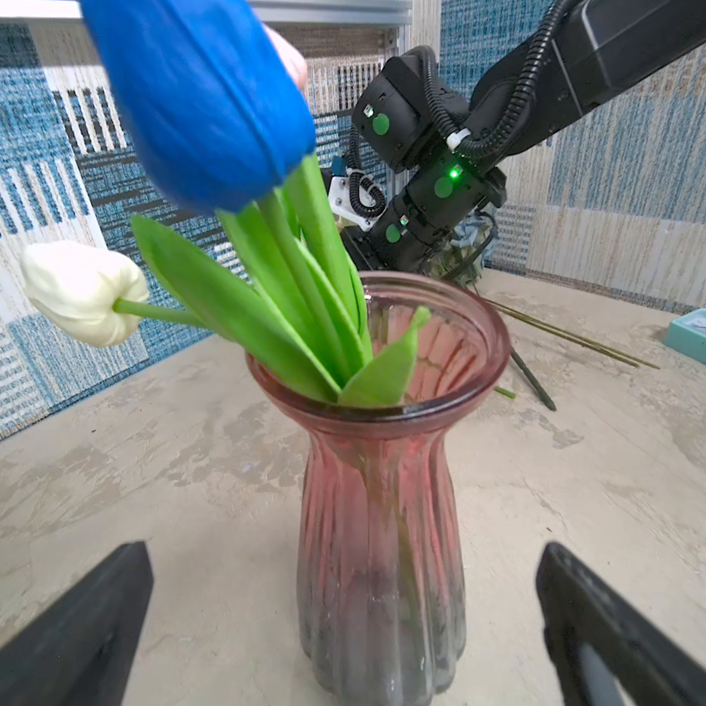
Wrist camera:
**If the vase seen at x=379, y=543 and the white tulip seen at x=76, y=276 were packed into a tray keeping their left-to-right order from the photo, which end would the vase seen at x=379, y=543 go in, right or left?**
Right.

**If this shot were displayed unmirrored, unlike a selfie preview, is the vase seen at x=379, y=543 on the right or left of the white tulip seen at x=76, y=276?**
Right.

